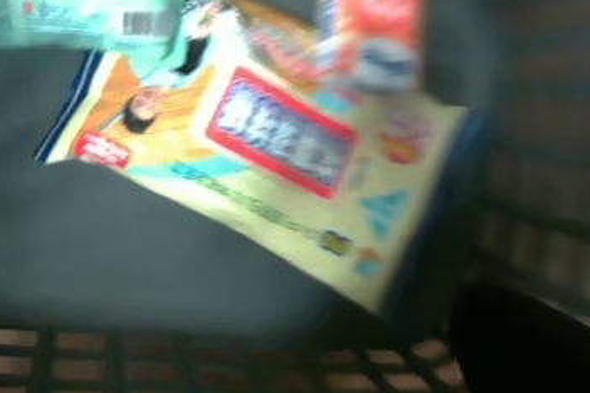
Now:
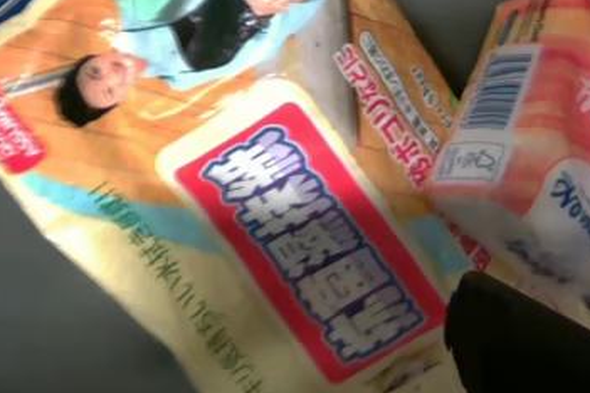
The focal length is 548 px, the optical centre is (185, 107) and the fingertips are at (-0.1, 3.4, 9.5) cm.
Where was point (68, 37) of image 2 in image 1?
[119, 94]
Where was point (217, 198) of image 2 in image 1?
[229, 137]
